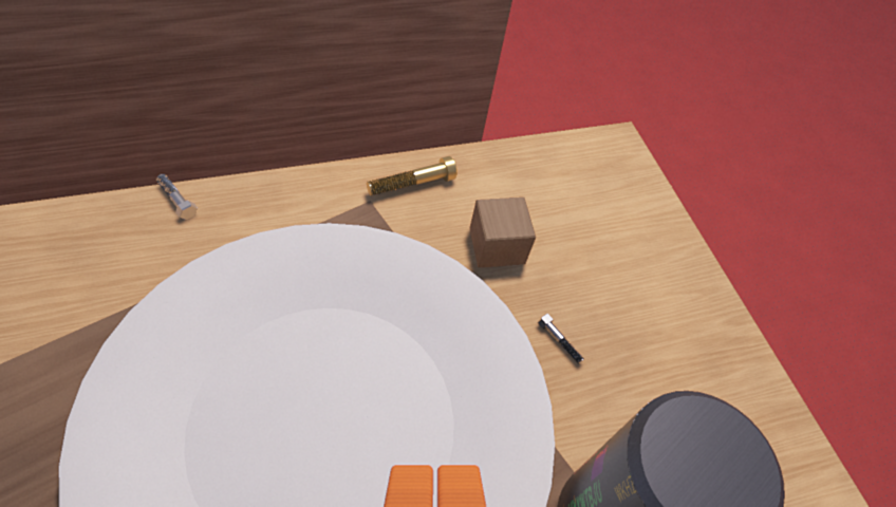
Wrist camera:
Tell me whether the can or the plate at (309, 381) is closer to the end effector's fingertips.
The can.
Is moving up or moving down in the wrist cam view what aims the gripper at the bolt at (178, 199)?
Up.
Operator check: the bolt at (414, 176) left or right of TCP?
Left.
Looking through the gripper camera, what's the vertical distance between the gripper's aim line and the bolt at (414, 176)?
9.4 centimeters up.
